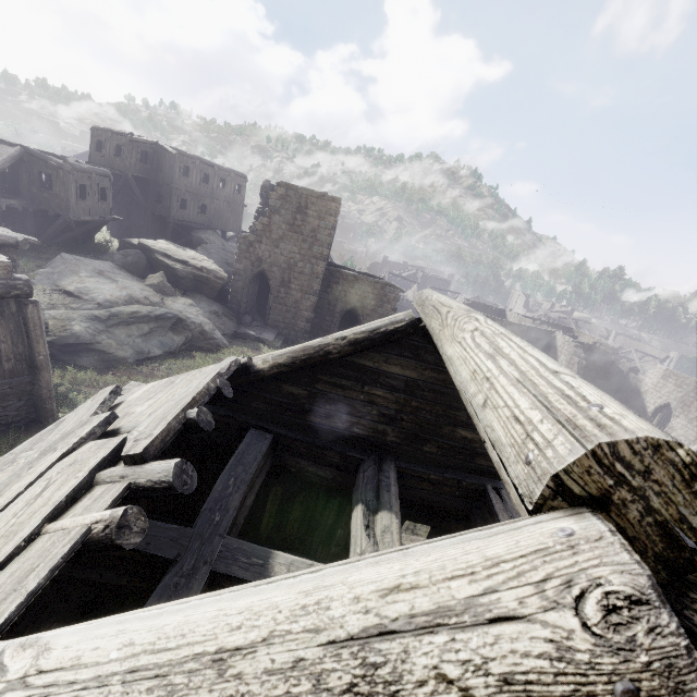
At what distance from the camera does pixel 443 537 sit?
93cm

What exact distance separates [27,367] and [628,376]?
46.7m

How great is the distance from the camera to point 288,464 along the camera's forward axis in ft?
19.7

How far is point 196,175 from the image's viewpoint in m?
31.6

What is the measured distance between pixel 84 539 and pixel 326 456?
3.78 metres

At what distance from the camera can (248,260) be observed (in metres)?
23.8

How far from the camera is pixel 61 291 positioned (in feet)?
53.6

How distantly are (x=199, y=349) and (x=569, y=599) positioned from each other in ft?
66.3

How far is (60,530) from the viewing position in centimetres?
254

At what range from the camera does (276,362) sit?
5.46 meters

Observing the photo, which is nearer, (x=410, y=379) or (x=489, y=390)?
(x=489, y=390)

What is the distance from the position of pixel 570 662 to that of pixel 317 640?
19.9 inches

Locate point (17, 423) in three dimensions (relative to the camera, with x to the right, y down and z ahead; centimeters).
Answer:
(-854, 193, 901)

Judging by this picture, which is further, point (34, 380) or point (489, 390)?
point (34, 380)

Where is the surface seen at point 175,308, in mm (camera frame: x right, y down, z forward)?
(-9473, -2181, 19125)

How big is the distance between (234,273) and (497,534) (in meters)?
25.2

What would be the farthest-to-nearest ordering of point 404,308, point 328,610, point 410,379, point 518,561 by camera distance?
point 404,308, point 410,379, point 328,610, point 518,561

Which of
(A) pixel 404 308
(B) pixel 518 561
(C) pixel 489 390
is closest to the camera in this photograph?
(B) pixel 518 561

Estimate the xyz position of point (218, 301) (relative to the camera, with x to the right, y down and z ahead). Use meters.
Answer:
(-9.32, -3.39, 24.97)

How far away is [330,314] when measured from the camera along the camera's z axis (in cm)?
2625

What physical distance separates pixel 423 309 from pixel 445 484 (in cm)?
334

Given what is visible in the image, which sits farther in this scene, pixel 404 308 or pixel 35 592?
pixel 404 308

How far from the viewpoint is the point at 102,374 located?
1337cm
